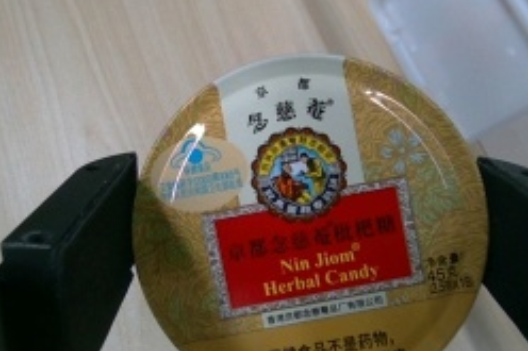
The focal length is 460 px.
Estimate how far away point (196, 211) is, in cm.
7.9
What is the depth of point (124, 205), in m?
0.085
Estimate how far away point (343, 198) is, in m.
0.078
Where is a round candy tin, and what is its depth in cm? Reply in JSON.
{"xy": [309, 235], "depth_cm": 7.8}
